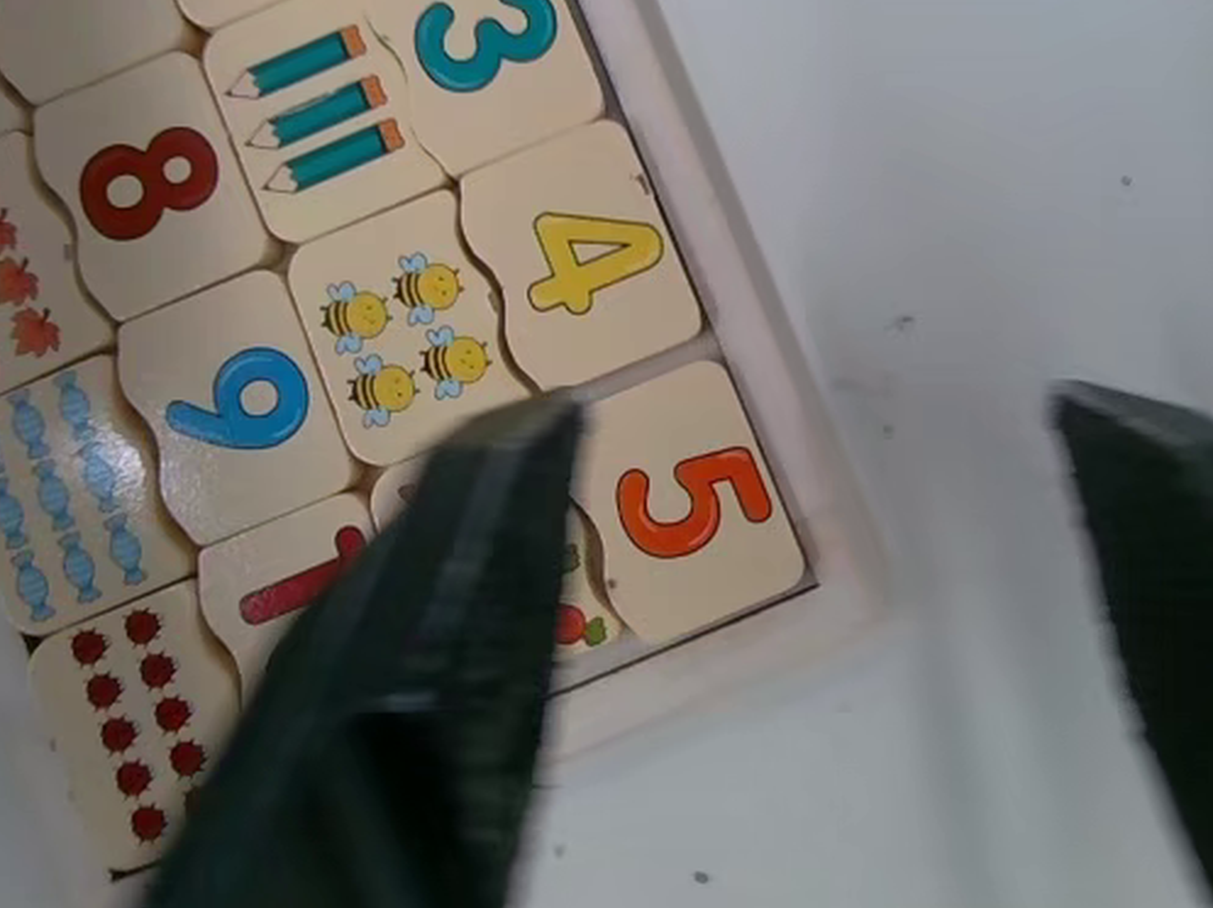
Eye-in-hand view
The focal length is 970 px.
The estimated width of the tile at (220, 374) is 0.027 m.
The z-distance from the camera to the tile at (220, 374) is 0.146 m.
